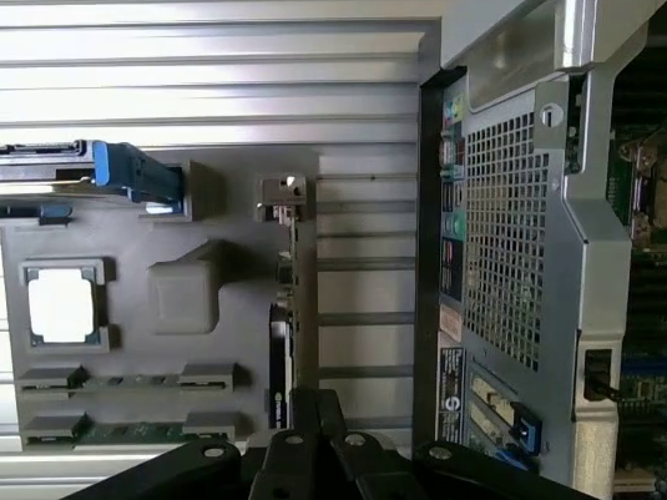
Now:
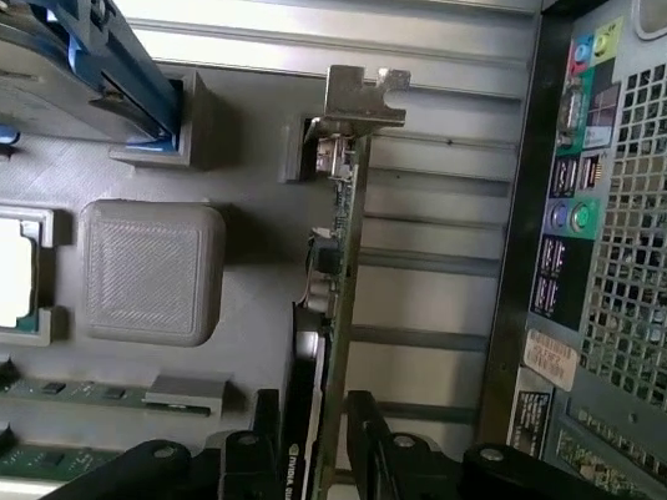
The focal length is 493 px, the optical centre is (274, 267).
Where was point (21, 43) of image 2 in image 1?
[104, 193]
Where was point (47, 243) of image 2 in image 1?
[101, 282]
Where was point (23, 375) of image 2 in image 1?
[92, 375]
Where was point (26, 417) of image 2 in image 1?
[97, 404]
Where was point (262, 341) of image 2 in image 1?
[256, 332]
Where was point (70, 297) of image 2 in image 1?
[119, 317]
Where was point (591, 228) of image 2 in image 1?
[462, 233]
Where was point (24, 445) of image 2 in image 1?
[98, 424]
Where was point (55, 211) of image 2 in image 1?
[103, 258]
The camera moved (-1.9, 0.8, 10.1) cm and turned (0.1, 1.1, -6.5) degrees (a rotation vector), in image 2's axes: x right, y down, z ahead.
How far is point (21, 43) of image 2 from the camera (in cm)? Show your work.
Same point in image 1: (104, 193)
Lens distortion: small
Without the rotation = (104, 193) rotated by (-0.1, -1.1, 6.5) degrees = (103, 174)
Shift in y = 174 - 43 = 131 px
Pixels from centre = 174 - 267 = -93 px
Depth = (focal length * move down - pixels from centre * move ahead) / shift = (493 * 0.8 - (-93) * 10.1) / 131 = (394.4 - (-939.3)) / 131 = 1333.7 / 131 = 10.2 cm
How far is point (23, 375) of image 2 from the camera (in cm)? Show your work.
Same point in image 1: (92, 375)
Lens distortion: small
Without the rotation = (92, 375) rotated by (-0.1, -1.1, 6.5) degrees = (70, 355)
Shift in x = 70 - 23 = 47 px
Pixels from centre = 70 - 274 = -204 px
Depth = (focal length * move right - pixels from centre * move ahead) / shift = (493 * (-1.9) - (-204) * 10.1) / 47 = (-936.7 - (-2060.4)) / 47 = 1123.7 / 47 = 23.9 cm
